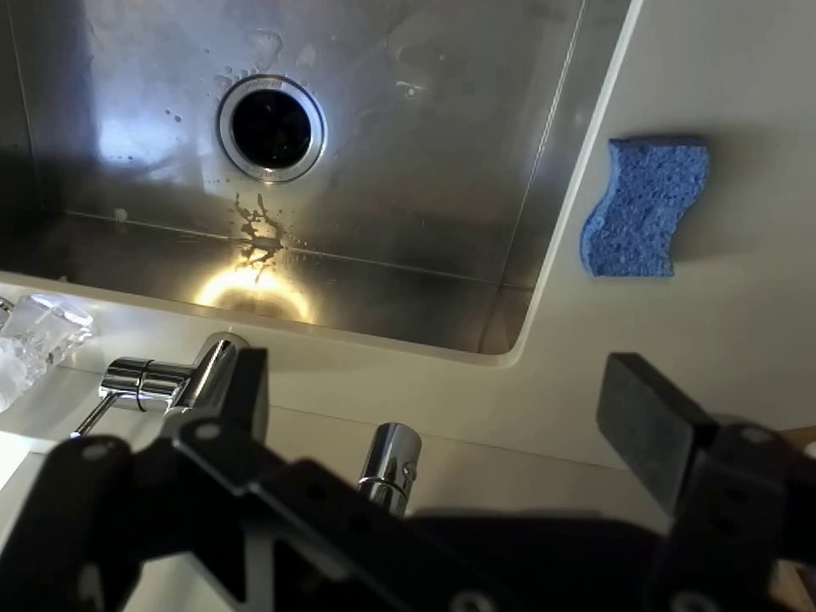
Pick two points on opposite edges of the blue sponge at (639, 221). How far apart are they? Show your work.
Real size ≈ 10.8 cm
Edge pixels: (622, 277), (665, 136)
Size in the image = √((665 − 622)² + (277 − 136)²) = 147 px
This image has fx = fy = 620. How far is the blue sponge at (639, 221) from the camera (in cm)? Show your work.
Distance from the camera = focal length × real size ÷ size in the image = 620 × 10.8 ÷ 147 = 45.6 cm
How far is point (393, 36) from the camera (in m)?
0.602
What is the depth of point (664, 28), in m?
0.413
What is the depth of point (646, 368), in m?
0.146
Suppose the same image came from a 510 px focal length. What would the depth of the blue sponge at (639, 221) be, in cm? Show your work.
Distance from the camera = focal length × real size ÷ size in the image = 510 × 10.8 ÷ 147 = 37.5 cm
